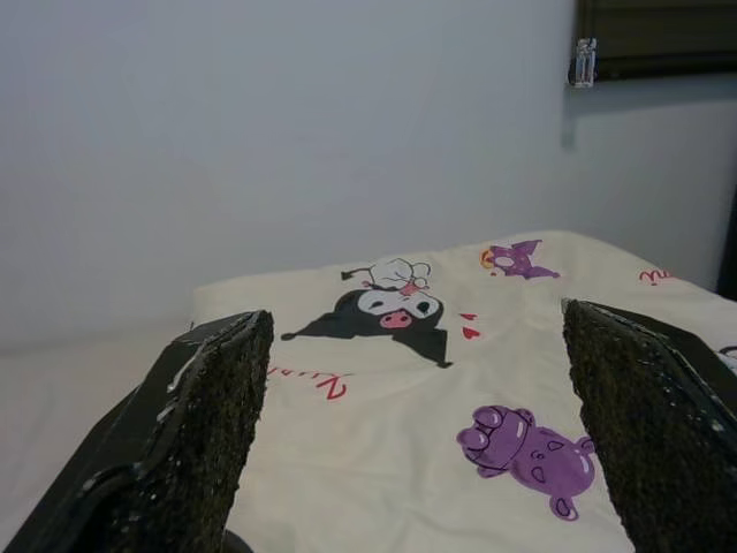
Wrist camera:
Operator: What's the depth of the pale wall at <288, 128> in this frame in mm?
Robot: The picture puts the pale wall at <288, 128> at a depth of 819 millimeters.
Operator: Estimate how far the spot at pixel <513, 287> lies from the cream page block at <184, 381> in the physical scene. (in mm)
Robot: I don't see the cream page block anywhere in the frame.
